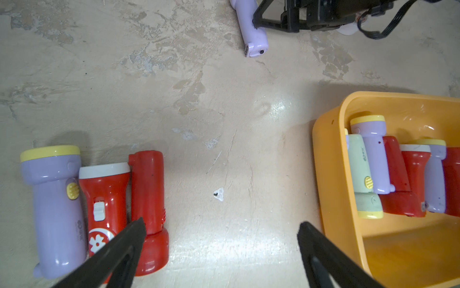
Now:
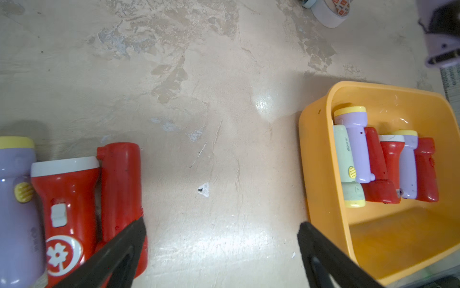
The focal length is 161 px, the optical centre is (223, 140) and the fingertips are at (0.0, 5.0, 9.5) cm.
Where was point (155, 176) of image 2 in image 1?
[175, 180]
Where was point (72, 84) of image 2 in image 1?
[109, 100]
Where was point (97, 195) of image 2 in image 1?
[128, 195]
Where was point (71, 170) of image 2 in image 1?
[108, 174]
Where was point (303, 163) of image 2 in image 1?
[316, 171]
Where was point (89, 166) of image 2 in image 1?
[123, 170]
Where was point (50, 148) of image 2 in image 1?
[91, 154]
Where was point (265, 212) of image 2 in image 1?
[277, 218]
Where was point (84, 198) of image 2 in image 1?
[118, 198]
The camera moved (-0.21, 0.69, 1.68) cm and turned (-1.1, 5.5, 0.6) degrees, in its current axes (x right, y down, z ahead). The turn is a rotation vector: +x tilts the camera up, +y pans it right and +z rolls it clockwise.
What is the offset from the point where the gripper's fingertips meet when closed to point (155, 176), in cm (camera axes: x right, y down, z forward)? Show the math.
Same point in image 1: (175, 180)
Lens distortion: small
With the camera's turn undone = (175, 180) rotated by (1.1, -5.5, -0.6) degrees = (158, 179)
Shift in x = 158 - 155 = 3 px, too small to triangulate
Depth by eye ≈ 20.1 cm
Right of the camera ≈ -8.5 cm
Down from the camera ≈ 4.3 cm
From the fingertips = (right, down, depth) - fingertips = (-8.5, 4.3, 20.1) - (0.0, 5.0, 9.5) = (-8.5, -0.7, 10.6) cm
If I closed now, would that point be between the fingertips? no
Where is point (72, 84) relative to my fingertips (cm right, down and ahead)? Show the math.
Same point in image 1: (109, 100)
Lens distortion: small
With the camera's turn undone = (109, 100) rotated by (1.1, -5.5, -0.6) degrees = (83, 95)
Shift in x = 83 - 72 = 11 px
Pixels from centre = 83 - 223 = -140 px
Depth = (focal length * move right - pixels from centre * move ahead) / shift = (161 * (-0.21) - (-140) * 1.68) / 11 = (-33.81 - (-235.2)) / 11 = 201.39 / 11 = 18.3 cm
Right of the camera ≈ -17.1 cm
Down from the camera ≈ -5.9 cm
From the fingertips = (right, down, depth) - fingertips = (-17.1, -5.9, 18.3) - (0.0, 5.0, 9.5) = (-17.1, -10.9, 8.8) cm
If I closed now, would that point be between the fingertips? no
